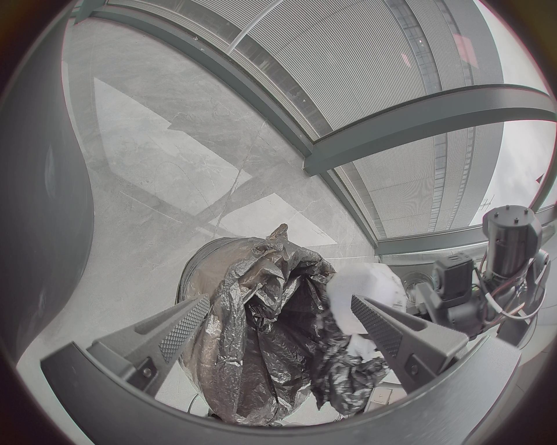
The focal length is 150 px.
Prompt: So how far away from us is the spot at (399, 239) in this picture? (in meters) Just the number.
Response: 1.288

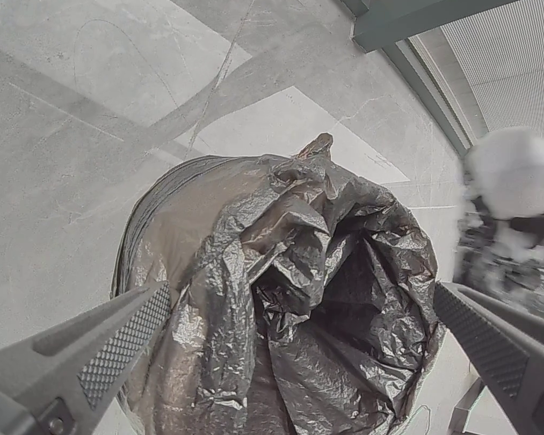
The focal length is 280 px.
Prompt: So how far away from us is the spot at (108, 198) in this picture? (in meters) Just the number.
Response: 0.277

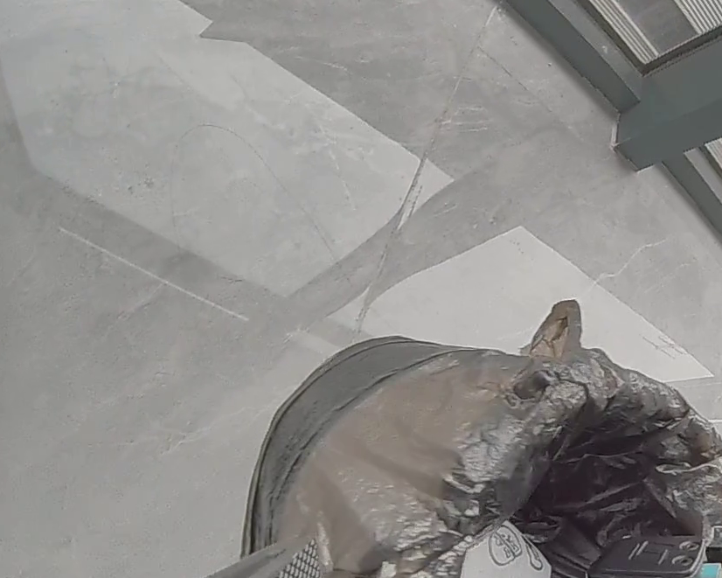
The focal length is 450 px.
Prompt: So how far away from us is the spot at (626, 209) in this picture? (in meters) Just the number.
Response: 0.560

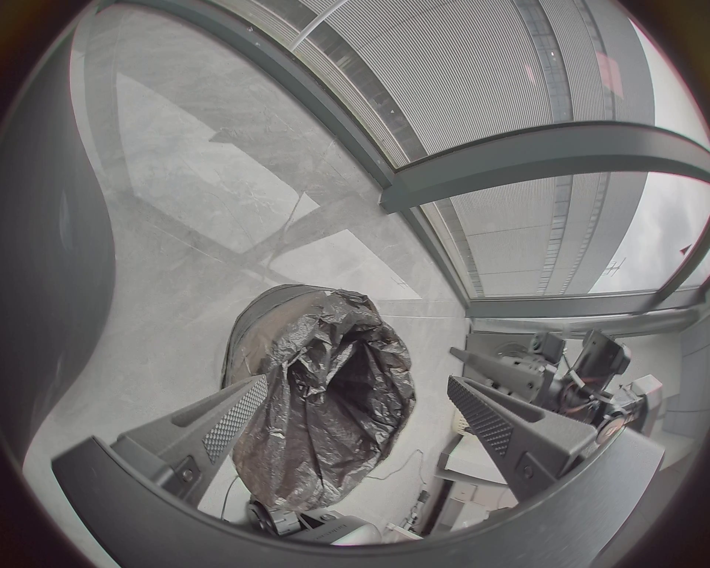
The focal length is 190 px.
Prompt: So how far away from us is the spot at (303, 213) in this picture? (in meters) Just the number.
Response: 0.419

